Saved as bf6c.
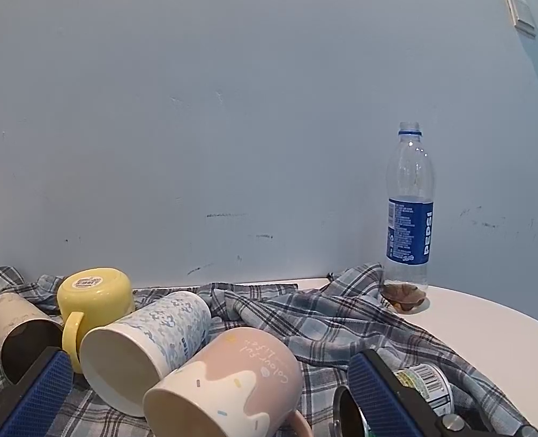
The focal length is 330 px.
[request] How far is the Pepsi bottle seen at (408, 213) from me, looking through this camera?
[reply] From where the picture was taken, the Pepsi bottle seen at (408, 213) is about 382 millimeters away.
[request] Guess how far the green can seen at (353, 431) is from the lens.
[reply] In camera coordinates, the green can seen at (353, 431) has a depth of 196 millimeters.
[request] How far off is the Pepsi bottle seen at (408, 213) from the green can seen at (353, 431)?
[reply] The distance of the green can seen at (353, 431) from the Pepsi bottle seen at (408, 213) is about 266 millimeters.
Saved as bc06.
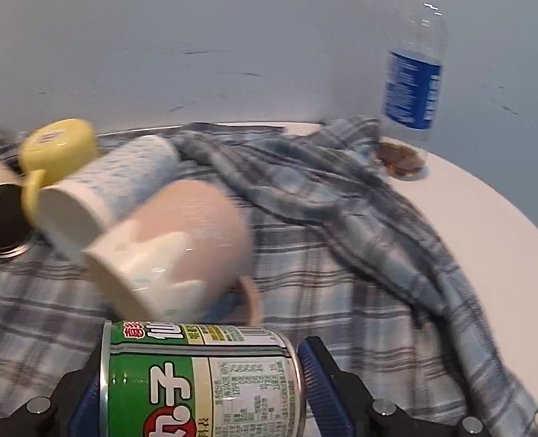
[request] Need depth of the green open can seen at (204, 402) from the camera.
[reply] The camera's distance to the green open can seen at (204, 402) comes out to 87 millimeters.
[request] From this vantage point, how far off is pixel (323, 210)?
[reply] From the viewpoint of this photo, pixel (323, 210) is 293 millimeters away.
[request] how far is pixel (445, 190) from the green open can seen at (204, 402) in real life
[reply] The green open can seen at (204, 402) and pixel (445, 190) are 386 millimeters apart.
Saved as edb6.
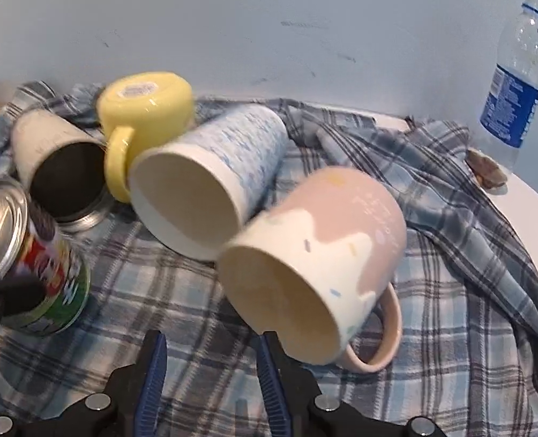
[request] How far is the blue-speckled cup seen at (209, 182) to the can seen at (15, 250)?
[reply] The distance of the blue-speckled cup seen at (209, 182) from the can seen at (15, 250) is about 116 millimeters.
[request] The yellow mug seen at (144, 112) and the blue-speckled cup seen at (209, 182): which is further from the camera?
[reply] Between the yellow mug seen at (144, 112) and the blue-speckled cup seen at (209, 182), the one lying at greater depth is the yellow mug.
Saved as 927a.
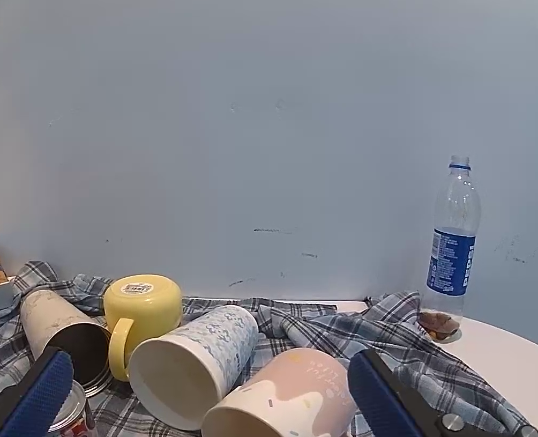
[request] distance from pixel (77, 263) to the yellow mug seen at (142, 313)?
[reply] As the crow flies, pixel (77, 263) to the yellow mug seen at (142, 313) is 295 millimeters.
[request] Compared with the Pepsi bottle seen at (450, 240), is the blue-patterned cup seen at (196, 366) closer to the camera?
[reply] yep
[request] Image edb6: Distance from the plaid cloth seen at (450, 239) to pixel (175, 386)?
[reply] The vector from pixel (175, 386) to the plaid cloth seen at (450, 239) has a length of 241 millimeters.
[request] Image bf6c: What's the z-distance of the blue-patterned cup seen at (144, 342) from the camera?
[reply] The blue-patterned cup seen at (144, 342) is at a depth of 223 millimeters.
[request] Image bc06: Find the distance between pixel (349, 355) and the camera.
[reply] The camera sees pixel (349, 355) at a depth of 210 millimeters.
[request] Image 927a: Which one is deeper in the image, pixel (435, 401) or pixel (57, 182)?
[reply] Of the pair pixel (57, 182) and pixel (435, 401), the one farther out is pixel (57, 182).
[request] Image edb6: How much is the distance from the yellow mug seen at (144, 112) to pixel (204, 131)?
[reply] Pixel (204, 131) lies at a distance from the yellow mug seen at (144, 112) of about 57 millimeters.
